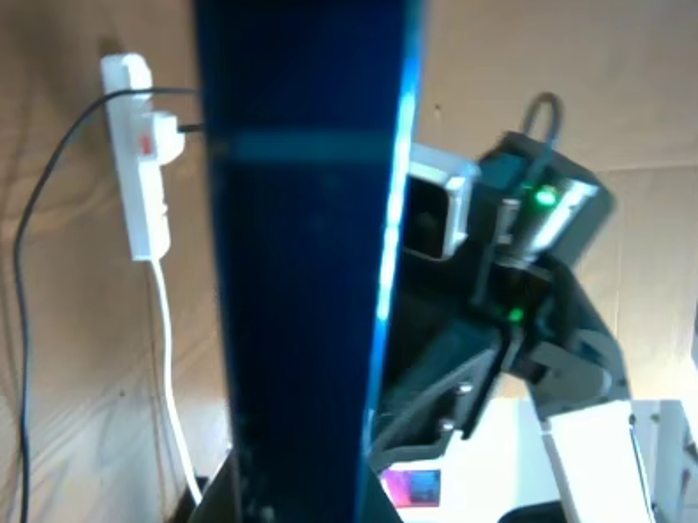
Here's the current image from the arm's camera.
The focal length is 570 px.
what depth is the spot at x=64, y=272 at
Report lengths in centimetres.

I'd estimate 45.0cm.

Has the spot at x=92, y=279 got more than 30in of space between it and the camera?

no

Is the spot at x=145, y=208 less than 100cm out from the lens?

yes

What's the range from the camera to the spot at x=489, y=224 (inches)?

That's 9.7in.

